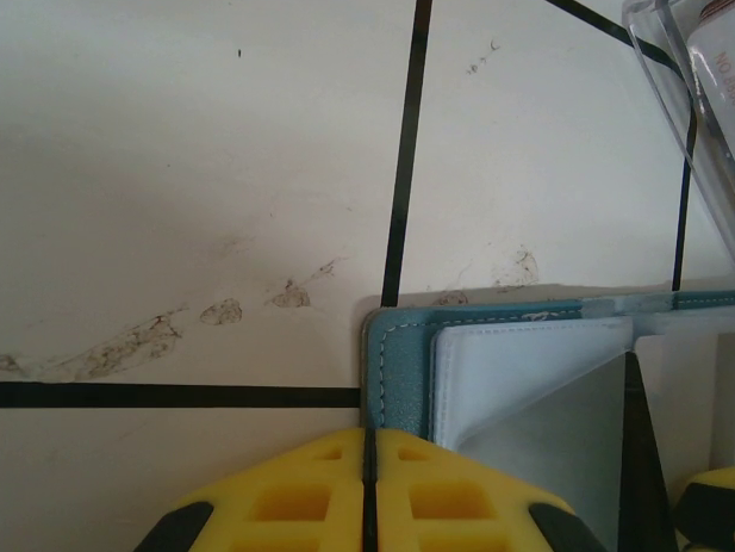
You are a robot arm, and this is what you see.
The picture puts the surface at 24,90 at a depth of 6.9 centimetres.
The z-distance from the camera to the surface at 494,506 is 6.2 centimetres.
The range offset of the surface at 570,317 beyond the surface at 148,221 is 3.5 centimetres.
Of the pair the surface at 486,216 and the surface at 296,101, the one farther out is the surface at 486,216.
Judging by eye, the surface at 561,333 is 10.8 centimetres from the camera.
